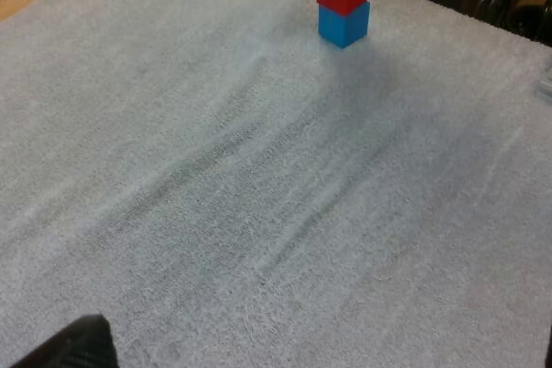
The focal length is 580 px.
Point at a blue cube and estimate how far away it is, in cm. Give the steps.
Position in the image: (341, 29)
Edge pixels: (319, 25), (367, 25)
Size in pixels = 367 - 319 = 48 px
Actual size ≈ 5.3 cm
Distance from the camera = focal length × actual size / size in pixels = 580 × 5.3 / 48 = 64.0 cm
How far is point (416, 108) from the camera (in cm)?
57.4
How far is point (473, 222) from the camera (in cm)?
49.0
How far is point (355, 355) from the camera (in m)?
0.416
